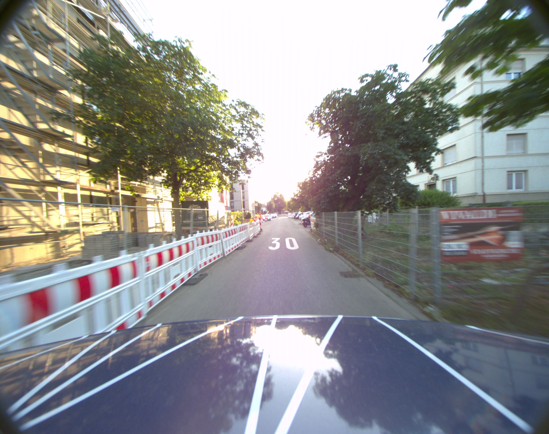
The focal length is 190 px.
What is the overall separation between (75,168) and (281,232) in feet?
43.3

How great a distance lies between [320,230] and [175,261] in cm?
840

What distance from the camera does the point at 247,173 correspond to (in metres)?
11.8

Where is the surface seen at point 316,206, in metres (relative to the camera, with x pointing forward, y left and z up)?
(10.96, -2.32, 0.71)

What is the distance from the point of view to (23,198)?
316 inches

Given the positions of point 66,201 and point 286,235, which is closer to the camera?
point 66,201

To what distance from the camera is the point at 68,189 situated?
29.0 ft

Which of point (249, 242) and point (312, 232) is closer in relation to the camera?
point (249, 242)

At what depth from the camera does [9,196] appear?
25.2 feet

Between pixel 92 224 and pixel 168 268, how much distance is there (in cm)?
1070

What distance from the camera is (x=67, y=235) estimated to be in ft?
26.0

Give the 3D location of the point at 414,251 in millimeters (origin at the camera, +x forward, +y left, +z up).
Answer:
(3160, -2272, -533)

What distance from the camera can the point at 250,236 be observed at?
12.0 m

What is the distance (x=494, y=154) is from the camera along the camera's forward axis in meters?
15.7

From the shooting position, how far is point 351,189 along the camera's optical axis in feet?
33.2

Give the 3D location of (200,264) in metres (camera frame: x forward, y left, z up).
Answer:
(5.39, 2.10, -1.27)

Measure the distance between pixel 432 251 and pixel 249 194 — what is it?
59571mm

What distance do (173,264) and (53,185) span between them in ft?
25.3

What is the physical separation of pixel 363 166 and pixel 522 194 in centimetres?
1832

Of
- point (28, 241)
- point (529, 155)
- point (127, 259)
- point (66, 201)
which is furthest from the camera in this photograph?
point (529, 155)

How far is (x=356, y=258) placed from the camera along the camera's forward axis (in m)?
6.38

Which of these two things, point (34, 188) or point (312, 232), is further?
point (312, 232)

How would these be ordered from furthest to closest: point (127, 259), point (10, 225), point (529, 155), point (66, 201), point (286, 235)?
point (529, 155)
point (286, 235)
point (66, 201)
point (10, 225)
point (127, 259)
